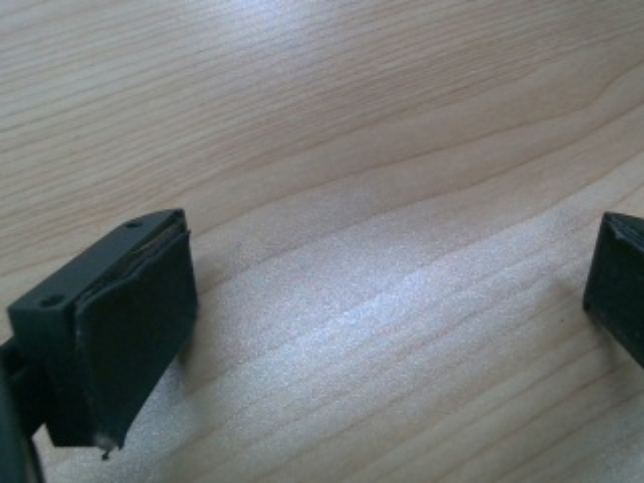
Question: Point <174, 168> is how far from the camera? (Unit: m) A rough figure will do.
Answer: about 0.12 meters

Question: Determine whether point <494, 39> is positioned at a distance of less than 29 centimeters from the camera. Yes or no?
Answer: yes

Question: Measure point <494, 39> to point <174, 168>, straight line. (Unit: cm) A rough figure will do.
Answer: about 10 centimeters

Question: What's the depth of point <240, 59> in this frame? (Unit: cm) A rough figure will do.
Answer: about 13 centimeters

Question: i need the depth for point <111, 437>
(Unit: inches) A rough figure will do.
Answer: about 3 inches

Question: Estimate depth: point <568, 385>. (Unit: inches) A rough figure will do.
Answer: about 3 inches

